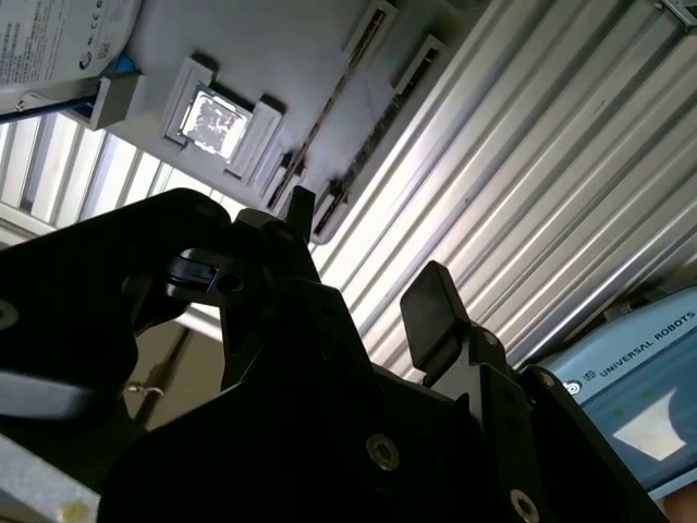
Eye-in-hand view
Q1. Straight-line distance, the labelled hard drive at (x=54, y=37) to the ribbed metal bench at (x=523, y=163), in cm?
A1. 27.7 cm

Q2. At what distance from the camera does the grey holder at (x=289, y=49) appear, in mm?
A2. 258 mm

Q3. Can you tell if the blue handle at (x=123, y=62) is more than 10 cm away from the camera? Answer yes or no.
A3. yes

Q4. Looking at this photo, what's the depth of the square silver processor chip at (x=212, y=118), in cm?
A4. 26.8 cm

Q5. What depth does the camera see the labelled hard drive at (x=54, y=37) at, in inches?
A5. 7.5 in

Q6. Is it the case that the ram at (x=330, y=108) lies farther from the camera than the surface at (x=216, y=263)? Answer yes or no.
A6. yes

